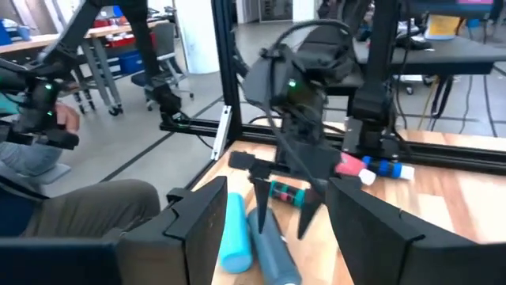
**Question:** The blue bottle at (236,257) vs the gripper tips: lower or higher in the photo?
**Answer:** lower

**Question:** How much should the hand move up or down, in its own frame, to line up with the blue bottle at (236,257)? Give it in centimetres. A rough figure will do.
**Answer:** down 23

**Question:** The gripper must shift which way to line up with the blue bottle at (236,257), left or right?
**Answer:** left

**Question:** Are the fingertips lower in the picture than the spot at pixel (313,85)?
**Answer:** yes

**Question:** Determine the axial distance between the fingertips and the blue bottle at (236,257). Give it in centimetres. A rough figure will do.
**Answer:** 19

